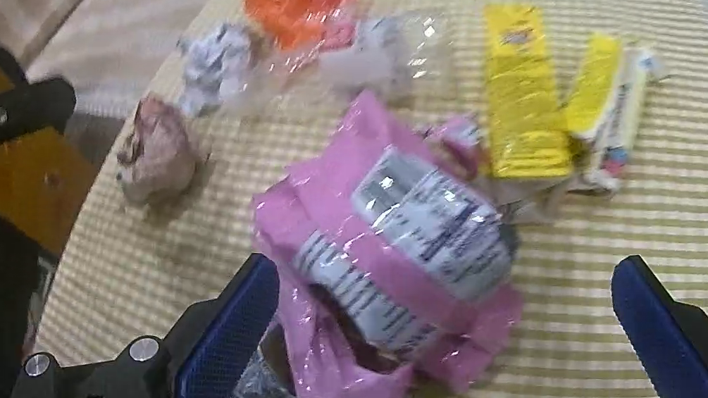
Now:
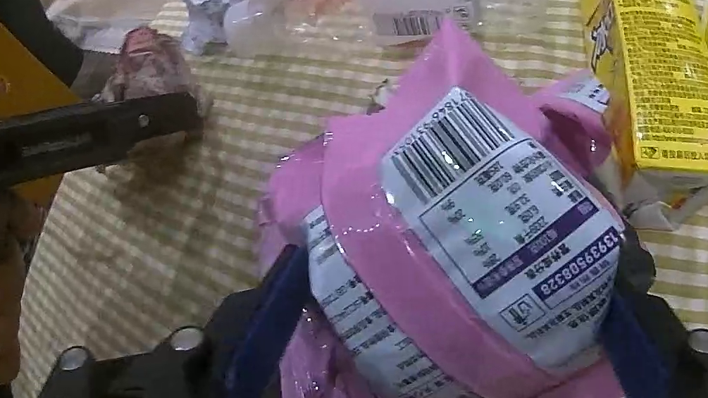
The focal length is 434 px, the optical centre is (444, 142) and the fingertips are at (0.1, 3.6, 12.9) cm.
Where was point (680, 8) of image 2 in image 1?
[539, 69]
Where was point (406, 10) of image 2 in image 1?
[356, 82]
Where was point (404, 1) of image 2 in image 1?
[353, 76]
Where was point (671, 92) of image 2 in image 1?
[523, 128]
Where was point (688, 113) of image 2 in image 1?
[534, 141]
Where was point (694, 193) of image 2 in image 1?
[549, 193]
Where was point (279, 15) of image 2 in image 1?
[261, 86]
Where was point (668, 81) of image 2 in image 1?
[521, 121]
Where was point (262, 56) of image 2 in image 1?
[248, 118]
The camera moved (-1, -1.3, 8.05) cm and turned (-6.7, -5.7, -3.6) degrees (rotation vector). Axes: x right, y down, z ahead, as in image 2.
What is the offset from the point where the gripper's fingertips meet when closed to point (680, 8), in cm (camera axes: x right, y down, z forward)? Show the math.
In image 1: (539, 69)
Lens distortion: too large to triangulate
Estimated depth ~ 14.1 cm
Right of the camera ~ 8.9 cm
Down from the camera ~ -5.0 cm
Offset = (right, down, depth) - fingertips = (8.9, -5.0, 14.1) - (0.1, 3.6, 12.9) = (8.8, -8.6, 1.2) cm
Between the fingers? no
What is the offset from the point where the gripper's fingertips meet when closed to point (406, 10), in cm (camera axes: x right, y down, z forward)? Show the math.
In image 1: (356, 82)
Lens distortion: too large to triangulate
Estimated depth ~ 19.0 cm
Right of the camera ~ -1.7 cm
Down from the camera ~ -6.0 cm
Offset = (right, down, depth) - fingertips = (-1.7, -6.0, 19.0) - (0.1, 3.6, 12.9) = (-1.8, -9.6, 6.1) cm
Between the fingers? no
